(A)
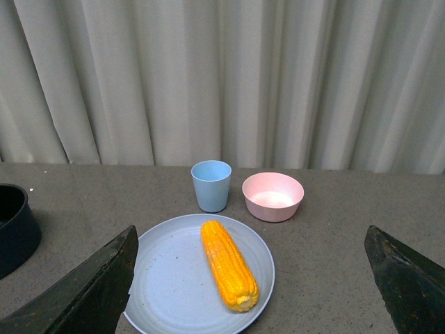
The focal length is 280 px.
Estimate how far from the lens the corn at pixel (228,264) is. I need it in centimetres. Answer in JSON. {"value_cm": 37.8}
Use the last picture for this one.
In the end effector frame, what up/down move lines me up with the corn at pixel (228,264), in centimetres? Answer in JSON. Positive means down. {"down_cm": 23.2}
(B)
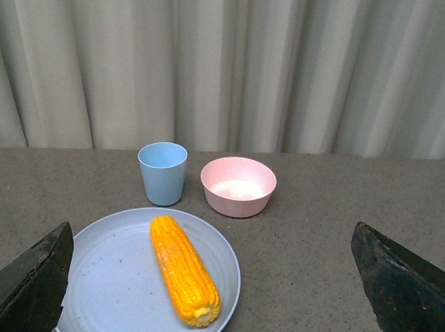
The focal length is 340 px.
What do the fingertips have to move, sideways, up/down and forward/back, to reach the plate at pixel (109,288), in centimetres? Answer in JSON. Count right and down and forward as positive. {"right_cm": -9.0, "down_cm": 27.7, "forward_cm": 19.8}
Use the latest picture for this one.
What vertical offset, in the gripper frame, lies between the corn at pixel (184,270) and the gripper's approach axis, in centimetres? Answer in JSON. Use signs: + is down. {"down_cm": 23.3}
